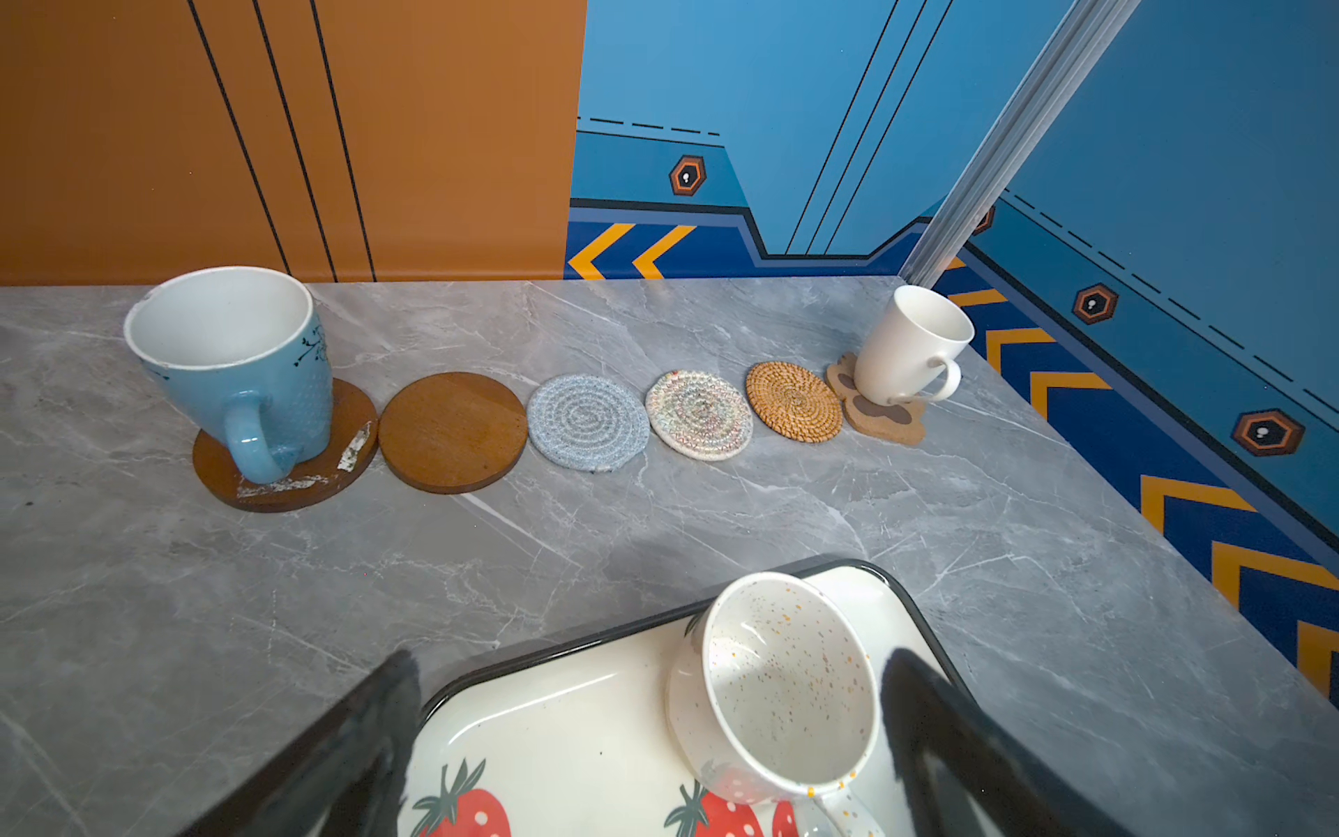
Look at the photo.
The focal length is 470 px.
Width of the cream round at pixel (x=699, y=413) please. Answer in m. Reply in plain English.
Somewhere near 0.103 metres.

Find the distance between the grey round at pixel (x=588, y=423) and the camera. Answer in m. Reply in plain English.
Depth: 0.411 metres.

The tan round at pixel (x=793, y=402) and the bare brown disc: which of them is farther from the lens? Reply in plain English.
It would be the tan round.

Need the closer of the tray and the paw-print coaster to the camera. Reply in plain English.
I'd say the tray.

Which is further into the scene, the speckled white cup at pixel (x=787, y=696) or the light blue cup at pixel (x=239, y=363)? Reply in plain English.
Looks like the speckled white cup.

